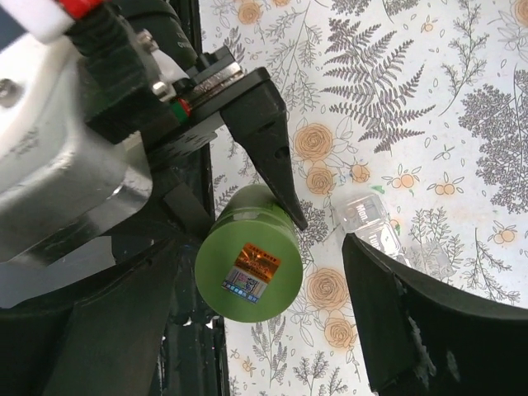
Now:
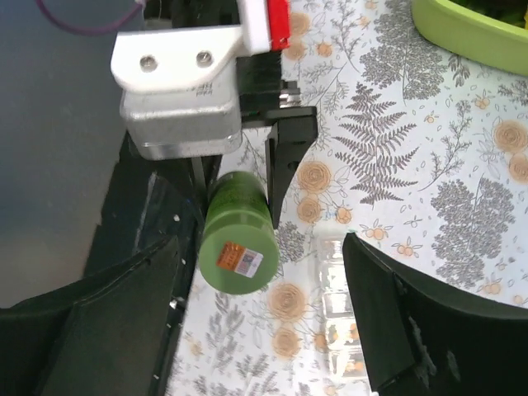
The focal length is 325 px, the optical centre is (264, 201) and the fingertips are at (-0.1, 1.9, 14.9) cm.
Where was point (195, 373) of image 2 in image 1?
[253, 390]
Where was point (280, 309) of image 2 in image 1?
[321, 299]
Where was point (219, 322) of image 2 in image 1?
[262, 330]
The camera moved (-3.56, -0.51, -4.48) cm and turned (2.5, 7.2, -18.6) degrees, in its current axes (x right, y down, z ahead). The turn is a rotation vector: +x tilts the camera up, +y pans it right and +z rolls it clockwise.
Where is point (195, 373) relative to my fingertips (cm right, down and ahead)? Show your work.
In image 1: (253, 390)
Lens distortion: small
Without the rotation = (253, 390) rotated by (-2.5, -7.2, 18.6) degrees = (146, 393)
Disparity in x = 146 - 195 = -49 px
Pixels from centre = 146 - 264 = -118 px
Depth = (focal length × move right - pixels from centre × move ahead) / disparity = (325 × (-3.56) - (-118) × (-4.48)) / (-49) = (-1157 - 528.64) / (-49) = -1685.64 / (-49) = 34.4 cm
Right of the camera ≈ -7.4 cm
Down from the camera ≈ 18.3 cm
Offset = (right, down, depth) - fingertips = (-7.4, 18.3, 34.4) - (-0.1, 1.9, 14.9) = (-7.3, 16.4, 19.5) cm
Between the fingers? no
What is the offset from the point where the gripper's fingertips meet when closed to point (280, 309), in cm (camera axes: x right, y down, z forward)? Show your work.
In image 1: (321, 299)
Lens distortion: small
Without the rotation = (321, 299) rotated by (-2.5, -7.2, 18.6) degrees = (244, 320)
Disparity in x = 244 - 280 = -36 px
Pixels from centre = 244 - 264 = -20 px
Depth = (focal length × move right - pixels from centre × move ahead) / disparity = (325 × (-3.56) - (-20) × (-4.48)) / (-36) = (-1157 - 89.6) / (-36) = -1246.6 / (-36) = 34.6 cm
Right of the camera = (x - centre x) × depth / focal length = (280 - 264) × 34.6 / 325 = 1.7 cm
Down from the camera = (y - centre y) × depth / focal length = (309 - 201) × 34.6 / 325 = 11.5 cm
Offset = (right, down, depth) - fingertips = (1.7, 11.5, 34.6) - (-0.1, 1.9, 14.9) = (1.8, 9.6, 19.7) cm
Between the fingers? no
